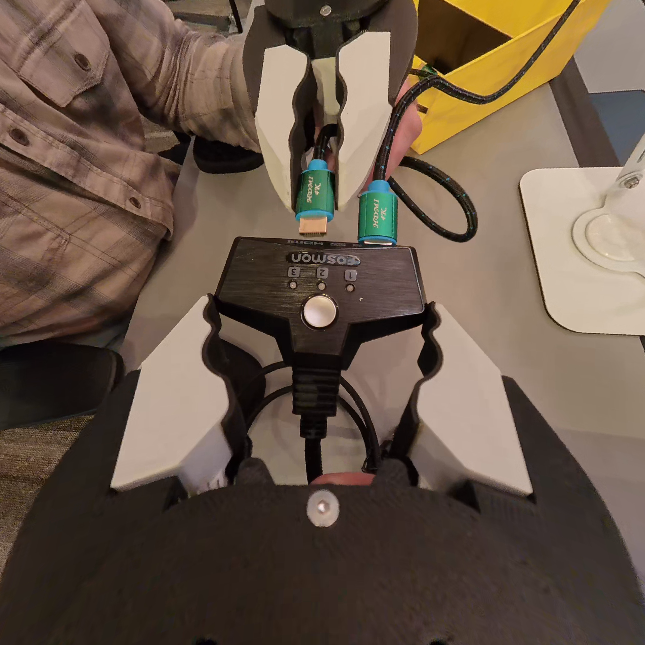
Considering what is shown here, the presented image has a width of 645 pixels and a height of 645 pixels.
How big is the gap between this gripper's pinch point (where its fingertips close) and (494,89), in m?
0.42

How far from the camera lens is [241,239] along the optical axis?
0.13 metres

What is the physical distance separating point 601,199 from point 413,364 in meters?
0.31

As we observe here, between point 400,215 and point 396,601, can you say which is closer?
point 396,601

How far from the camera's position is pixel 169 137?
156.2 centimetres

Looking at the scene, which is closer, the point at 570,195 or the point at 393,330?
the point at 393,330

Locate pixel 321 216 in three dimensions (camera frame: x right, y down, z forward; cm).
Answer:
(0.0, -5.3, 13.6)

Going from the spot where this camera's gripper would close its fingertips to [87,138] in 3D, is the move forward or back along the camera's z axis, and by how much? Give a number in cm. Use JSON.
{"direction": "forward", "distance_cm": 12.2}

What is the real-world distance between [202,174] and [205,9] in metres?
2.89

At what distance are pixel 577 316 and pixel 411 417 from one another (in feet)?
1.07

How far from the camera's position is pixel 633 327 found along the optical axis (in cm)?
27.4

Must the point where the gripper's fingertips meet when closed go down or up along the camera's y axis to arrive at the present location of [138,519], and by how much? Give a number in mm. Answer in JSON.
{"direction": "down", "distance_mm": 52}

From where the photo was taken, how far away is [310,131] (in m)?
0.18

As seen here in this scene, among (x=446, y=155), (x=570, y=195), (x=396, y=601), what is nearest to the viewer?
(x=396, y=601)

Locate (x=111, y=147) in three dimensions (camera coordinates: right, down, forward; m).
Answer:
(-0.231, -0.191, 0.296)

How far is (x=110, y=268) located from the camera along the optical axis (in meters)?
0.31

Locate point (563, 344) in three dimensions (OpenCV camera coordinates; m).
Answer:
(0.249, 0.022, 0.280)

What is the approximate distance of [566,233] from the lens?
319 millimetres

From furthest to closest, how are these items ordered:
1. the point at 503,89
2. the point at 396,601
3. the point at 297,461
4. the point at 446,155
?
the point at 446,155, the point at 503,89, the point at 297,461, the point at 396,601

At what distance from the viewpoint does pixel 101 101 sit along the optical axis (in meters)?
0.29

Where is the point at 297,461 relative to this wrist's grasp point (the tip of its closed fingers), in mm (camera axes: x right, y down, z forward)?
(-26, 152, 116)

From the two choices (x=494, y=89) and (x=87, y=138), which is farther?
(x=494, y=89)

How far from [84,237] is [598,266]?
0.55 metres

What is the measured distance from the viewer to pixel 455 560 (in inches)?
1.72

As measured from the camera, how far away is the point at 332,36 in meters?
0.15

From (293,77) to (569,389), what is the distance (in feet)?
1.13

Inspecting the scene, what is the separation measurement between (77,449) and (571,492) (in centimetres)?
10.8
